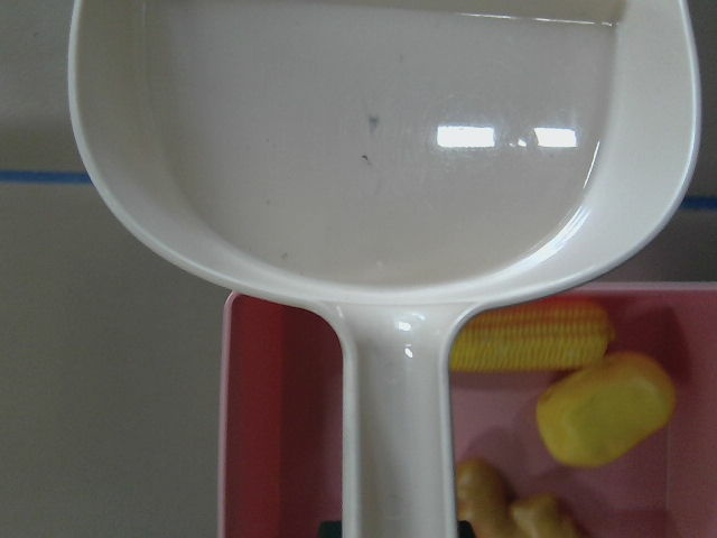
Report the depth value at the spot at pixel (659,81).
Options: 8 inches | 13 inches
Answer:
8 inches
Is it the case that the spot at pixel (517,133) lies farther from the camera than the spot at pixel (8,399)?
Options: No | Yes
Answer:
No
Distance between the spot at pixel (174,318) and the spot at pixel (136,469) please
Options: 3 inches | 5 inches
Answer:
5 inches
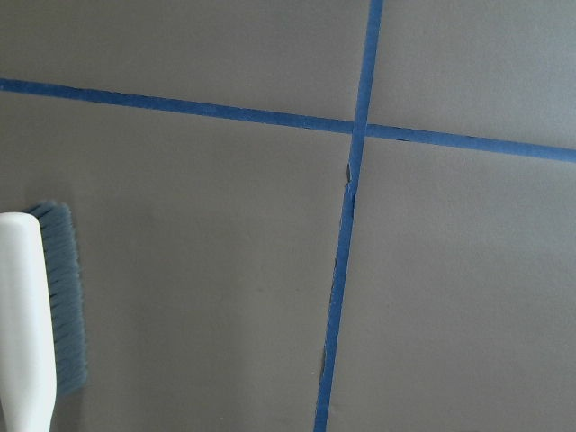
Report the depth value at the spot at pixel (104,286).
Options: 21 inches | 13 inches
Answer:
13 inches
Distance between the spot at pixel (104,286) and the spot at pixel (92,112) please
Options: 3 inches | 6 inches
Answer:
6 inches
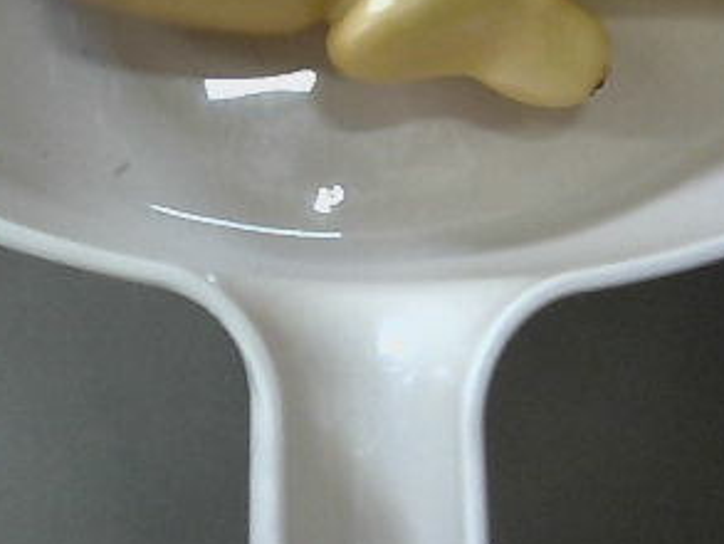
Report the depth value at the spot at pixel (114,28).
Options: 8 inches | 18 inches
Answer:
8 inches
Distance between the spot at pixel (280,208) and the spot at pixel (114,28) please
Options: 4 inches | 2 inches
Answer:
2 inches
